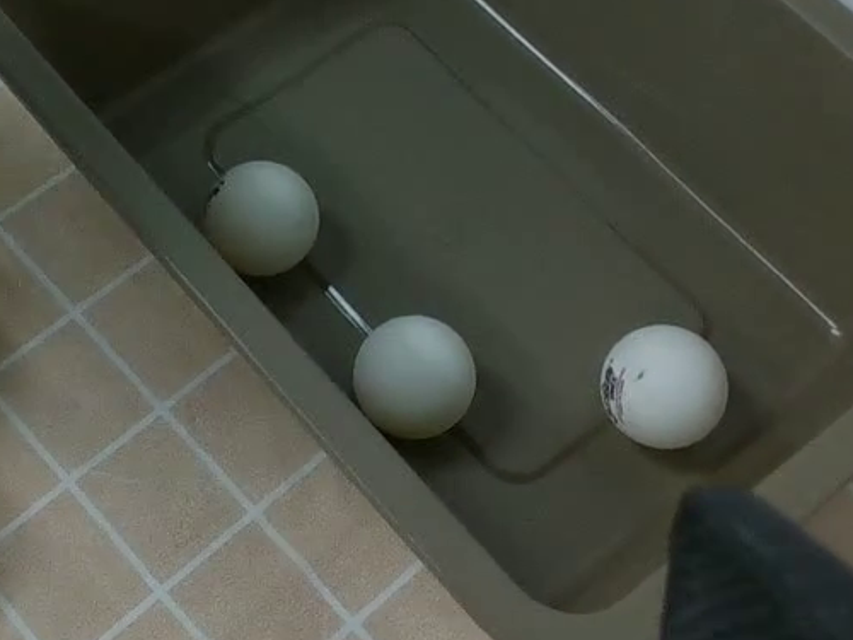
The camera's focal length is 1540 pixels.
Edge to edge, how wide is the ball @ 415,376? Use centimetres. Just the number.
3.9
